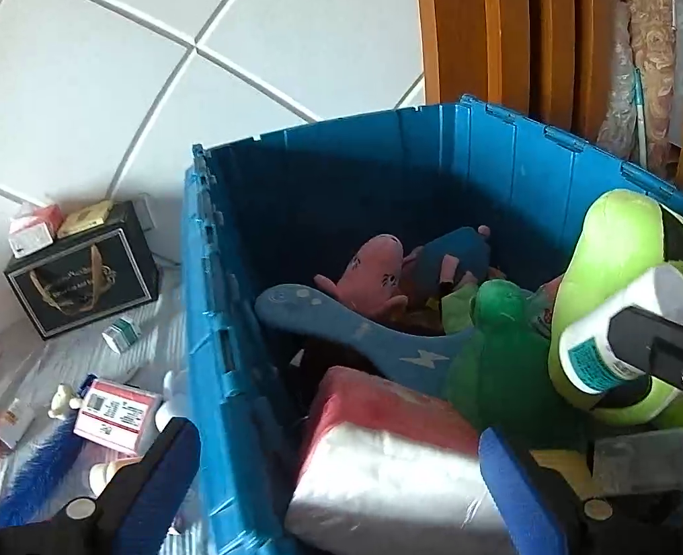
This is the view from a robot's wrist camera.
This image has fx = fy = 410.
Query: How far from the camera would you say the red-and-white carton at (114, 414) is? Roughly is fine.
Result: 45 centimeters
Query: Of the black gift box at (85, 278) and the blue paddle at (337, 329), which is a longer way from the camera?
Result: The black gift box
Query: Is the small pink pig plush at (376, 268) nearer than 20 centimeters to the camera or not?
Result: No
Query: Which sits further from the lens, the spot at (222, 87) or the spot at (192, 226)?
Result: The spot at (222, 87)
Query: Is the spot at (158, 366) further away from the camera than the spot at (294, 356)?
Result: Yes
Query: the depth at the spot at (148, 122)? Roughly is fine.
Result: 69 centimeters
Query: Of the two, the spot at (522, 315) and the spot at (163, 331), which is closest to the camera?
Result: The spot at (522, 315)
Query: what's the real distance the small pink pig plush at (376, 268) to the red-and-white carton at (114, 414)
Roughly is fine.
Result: 38 centimeters
